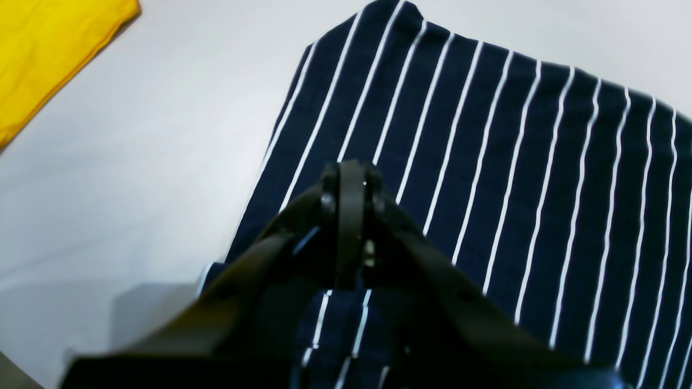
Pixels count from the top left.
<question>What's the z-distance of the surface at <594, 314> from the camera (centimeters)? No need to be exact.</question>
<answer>The surface at <594, 314> sits about 23 cm away.</answer>
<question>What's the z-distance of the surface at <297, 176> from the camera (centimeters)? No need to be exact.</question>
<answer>The surface at <297, 176> sits about 24 cm away.</answer>
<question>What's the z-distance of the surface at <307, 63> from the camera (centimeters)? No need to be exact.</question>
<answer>The surface at <307, 63> sits about 26 cm away.</answer>
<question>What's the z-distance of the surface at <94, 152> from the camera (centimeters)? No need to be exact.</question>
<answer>The surface at <94, 152> sits about 23 cm away.</answer>
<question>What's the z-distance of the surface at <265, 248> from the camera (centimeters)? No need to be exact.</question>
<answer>The surface at <265, 248> sits about 8 cm away.</answer>
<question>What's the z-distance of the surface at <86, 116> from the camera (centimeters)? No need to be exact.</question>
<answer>The surface at <86, 116> sits about 24 cm away.</answer>
